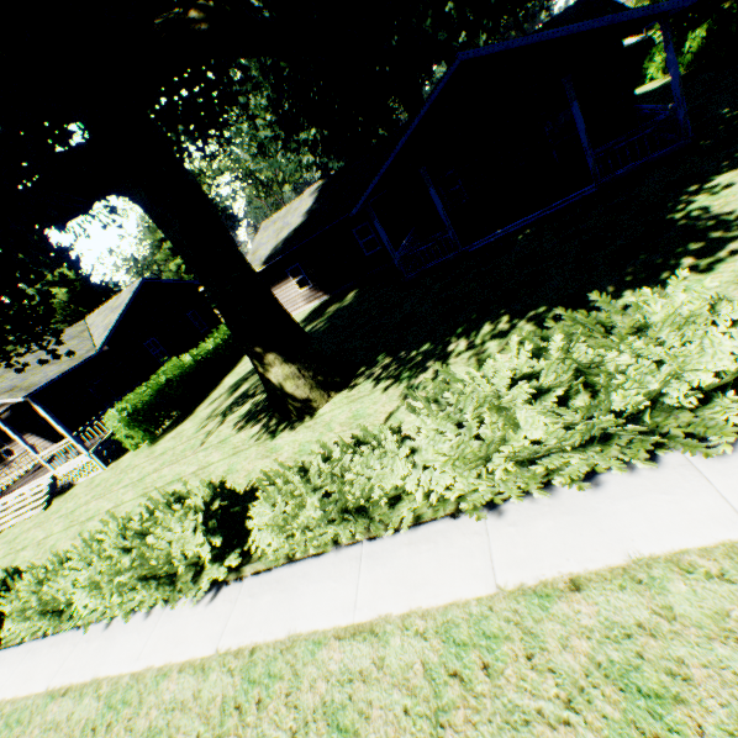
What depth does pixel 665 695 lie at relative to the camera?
283 centimetres

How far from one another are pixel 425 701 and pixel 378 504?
2.49 m

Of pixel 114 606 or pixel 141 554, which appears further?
pixel 114 606

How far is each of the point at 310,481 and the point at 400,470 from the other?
1570 millimetres

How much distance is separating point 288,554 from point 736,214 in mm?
10443

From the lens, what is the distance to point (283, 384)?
10379 mm

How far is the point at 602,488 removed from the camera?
4.42 m

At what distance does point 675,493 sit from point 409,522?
9.68 feet

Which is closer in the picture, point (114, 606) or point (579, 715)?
point (579, 715)

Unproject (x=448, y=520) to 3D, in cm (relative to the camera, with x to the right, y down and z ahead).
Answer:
(103, 199, 515)

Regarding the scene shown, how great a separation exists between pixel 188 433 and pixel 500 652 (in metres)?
14.7

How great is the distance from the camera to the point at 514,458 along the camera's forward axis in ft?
15.1

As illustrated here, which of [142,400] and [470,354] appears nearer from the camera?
[470,354]

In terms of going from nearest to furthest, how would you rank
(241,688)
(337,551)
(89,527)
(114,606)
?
(241,688)
(337,551)
(114,606)
(89,527)

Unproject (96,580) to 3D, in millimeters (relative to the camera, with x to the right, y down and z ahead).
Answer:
(-5008, 3896, 7054)

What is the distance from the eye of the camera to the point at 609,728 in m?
2.83

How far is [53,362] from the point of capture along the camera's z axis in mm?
18867

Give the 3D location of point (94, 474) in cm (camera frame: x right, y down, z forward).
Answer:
(-1293, 498, 1815)

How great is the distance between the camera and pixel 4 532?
18.3 meters

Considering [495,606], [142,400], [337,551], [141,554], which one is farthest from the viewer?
[142,400]

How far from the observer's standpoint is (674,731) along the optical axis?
8.75 ft

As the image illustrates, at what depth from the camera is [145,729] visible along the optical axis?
4833 mm

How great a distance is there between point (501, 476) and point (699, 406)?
227cm
